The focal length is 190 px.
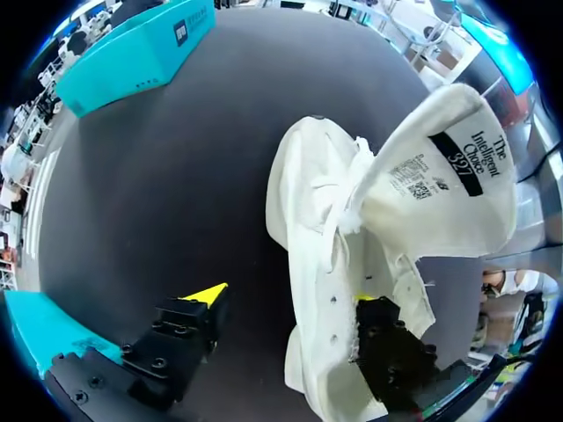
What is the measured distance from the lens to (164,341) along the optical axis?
0.05 m

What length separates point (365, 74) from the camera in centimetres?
27.7

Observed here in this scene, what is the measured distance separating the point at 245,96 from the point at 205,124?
0.07 meters

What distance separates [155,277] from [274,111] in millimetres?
246

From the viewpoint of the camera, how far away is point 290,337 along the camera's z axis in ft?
0.51

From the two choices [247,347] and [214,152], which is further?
[214,152]

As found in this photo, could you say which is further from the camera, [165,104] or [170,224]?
[165,104]

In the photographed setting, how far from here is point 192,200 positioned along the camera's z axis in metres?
0.18

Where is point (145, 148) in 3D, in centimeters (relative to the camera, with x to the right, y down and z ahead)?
(-17.9, -9.0, 18.8)

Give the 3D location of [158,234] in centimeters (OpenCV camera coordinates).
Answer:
(-12.8, 2.0, 16.7)

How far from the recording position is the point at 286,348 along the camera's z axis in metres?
0.15

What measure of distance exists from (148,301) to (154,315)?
1.6 cm

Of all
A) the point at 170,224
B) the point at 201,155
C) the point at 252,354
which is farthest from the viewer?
the point at 201,155

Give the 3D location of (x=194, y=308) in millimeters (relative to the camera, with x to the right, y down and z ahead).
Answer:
(-40, 43, 73)

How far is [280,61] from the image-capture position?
0.25 metres

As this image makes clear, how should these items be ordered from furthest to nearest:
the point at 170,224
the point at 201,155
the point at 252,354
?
the point at 201,155 → the point at 170,224 → the point at 252,354

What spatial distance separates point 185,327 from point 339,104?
0.31 metres

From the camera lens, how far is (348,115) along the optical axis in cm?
23.3

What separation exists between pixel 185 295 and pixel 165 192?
11.2 cm

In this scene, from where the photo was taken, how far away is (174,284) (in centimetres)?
15.7

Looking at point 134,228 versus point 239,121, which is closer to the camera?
point 134,228

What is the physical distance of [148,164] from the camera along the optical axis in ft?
0.60

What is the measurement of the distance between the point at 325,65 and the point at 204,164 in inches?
11.88
